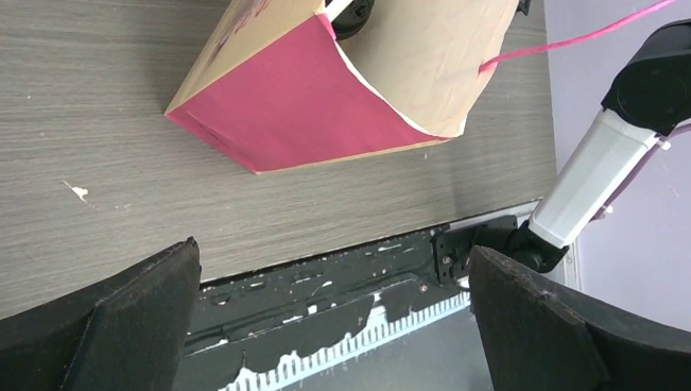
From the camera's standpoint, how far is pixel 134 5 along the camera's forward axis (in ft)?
1.340

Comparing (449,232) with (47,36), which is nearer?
(47,36)

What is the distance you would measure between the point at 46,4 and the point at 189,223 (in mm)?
216

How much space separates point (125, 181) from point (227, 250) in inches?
4.59

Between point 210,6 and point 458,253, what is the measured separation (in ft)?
1.491

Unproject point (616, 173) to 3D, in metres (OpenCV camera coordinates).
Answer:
(0.276, -0.022, 0.469)

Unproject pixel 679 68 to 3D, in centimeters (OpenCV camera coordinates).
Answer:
(27.7, -10.5, 38.0)

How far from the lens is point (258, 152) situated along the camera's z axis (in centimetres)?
41.1

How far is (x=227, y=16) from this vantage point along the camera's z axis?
1.428ft

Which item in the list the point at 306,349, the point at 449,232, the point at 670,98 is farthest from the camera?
the point at 449,232

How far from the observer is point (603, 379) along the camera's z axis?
0.245 ft

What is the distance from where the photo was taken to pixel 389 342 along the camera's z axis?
587 mm

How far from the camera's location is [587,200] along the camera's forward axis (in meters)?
0.502

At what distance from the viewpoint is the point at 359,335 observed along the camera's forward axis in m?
0.558

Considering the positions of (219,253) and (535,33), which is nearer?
(219,253)

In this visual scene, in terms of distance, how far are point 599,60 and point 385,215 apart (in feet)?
1.689

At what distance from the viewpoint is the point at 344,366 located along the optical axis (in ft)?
1.783

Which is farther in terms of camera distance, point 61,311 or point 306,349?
point 306,349

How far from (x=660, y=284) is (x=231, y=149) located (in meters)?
0.762

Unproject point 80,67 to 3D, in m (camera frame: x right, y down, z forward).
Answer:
(-0.223, -0.108, 0.381)

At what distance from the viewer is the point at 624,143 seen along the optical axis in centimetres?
45.0

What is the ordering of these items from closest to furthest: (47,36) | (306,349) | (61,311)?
(61,311)
(47,36)
(306,349)

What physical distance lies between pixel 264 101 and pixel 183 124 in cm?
15.4
